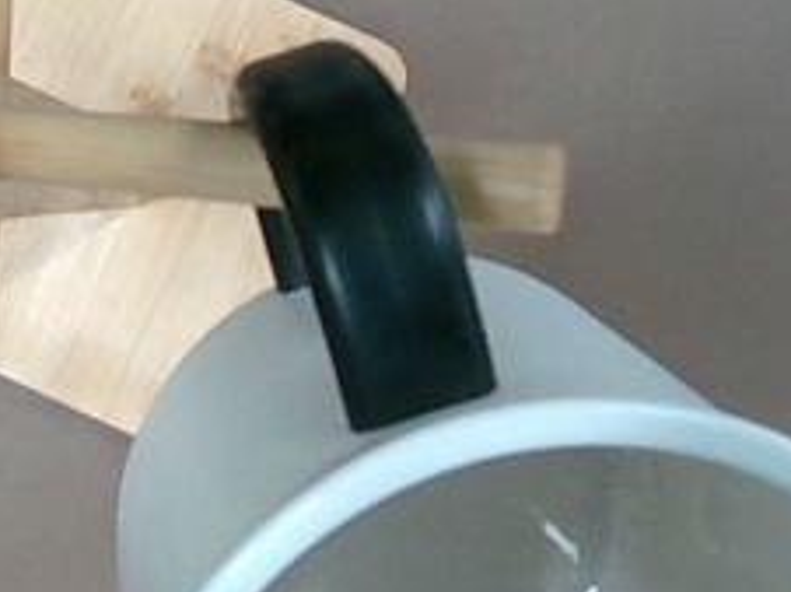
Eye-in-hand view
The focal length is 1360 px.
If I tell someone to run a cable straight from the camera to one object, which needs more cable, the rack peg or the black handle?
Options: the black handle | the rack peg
the rack peg

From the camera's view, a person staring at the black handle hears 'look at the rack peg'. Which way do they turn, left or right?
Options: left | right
right

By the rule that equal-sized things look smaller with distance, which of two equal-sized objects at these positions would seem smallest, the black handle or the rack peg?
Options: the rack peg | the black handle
the rack peg

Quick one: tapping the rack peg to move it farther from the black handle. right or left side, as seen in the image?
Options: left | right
left

